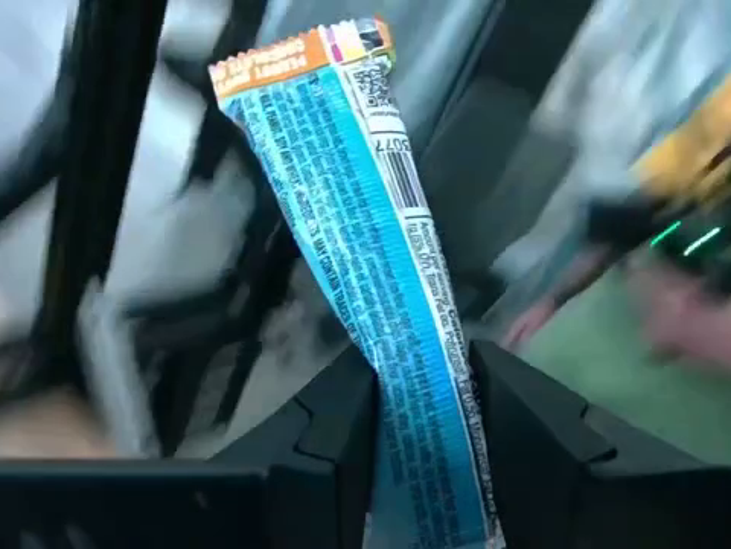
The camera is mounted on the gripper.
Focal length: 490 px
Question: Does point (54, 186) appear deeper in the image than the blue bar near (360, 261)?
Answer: yes

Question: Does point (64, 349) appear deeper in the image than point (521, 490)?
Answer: yes

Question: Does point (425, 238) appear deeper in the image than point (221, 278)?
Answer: no

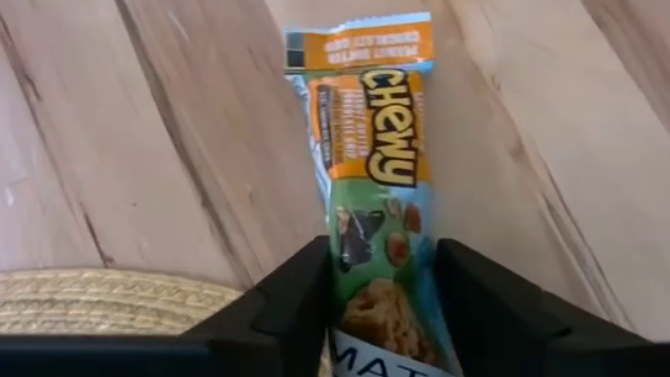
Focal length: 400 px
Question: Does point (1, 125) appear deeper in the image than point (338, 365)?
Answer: yes

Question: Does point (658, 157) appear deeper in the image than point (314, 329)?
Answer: yes

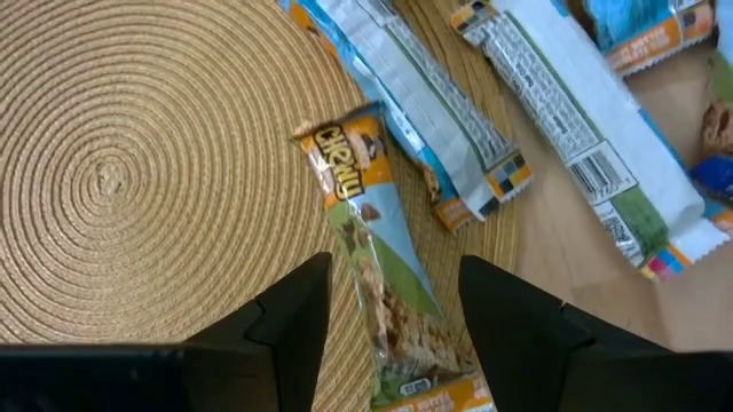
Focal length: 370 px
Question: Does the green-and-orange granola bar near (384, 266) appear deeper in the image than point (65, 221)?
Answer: no

